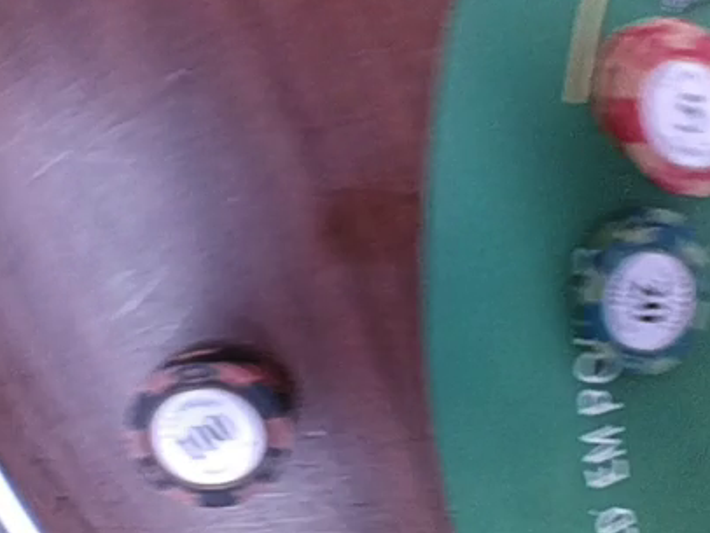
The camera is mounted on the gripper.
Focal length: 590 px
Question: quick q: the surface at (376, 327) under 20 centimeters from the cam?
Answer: Yep

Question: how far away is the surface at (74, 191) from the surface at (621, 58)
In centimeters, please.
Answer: About 14.2 centimeters

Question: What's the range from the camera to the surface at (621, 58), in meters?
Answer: About 0.131 meters

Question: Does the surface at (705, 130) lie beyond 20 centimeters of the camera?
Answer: Nope

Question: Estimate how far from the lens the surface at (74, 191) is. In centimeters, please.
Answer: About 14.0 centimeters

